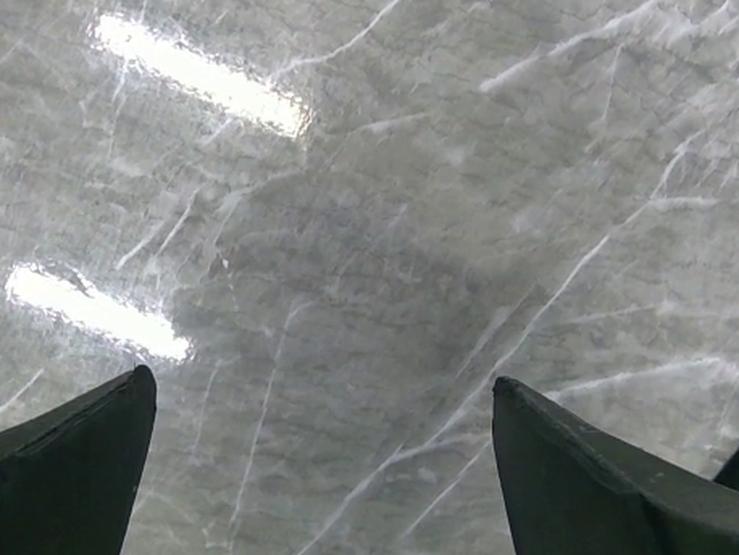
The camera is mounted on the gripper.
How far off is point (605,438) from whoever took this picture?
~10.5 centimetres

Give the depth of point (23,375) relative to the camera.
~23.2 centimetres

Give me the range from the camera to point (281,297).
~24.2 centimetres

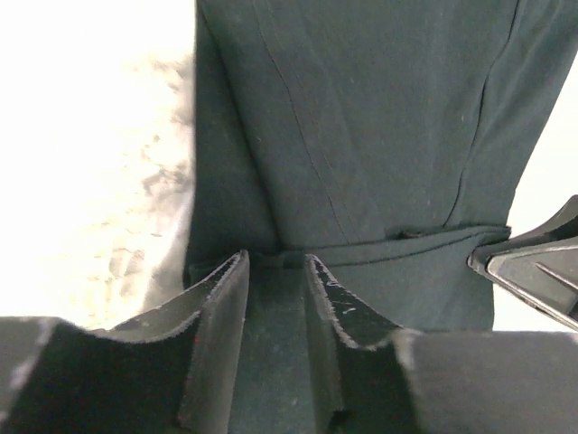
How far off is point (42,174) from whoever took this picture?
~10.8 centimetres

Give the depth of point (400,134) relative to the camera.
~18.6 centimetres

Give me the range from the camera to point (155,207).
~13.0 centimetres

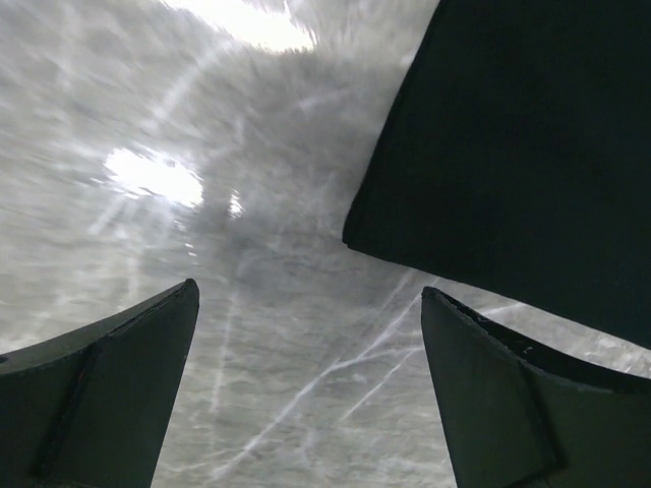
How far off is point (31,171) from whoever took this picture?
~16.3 centimetres

Give the depth of point (82,296) relative to the camera.
~18.6 centimetres

Give me the range from the camera to point (570,40).
~15.5 centimetres

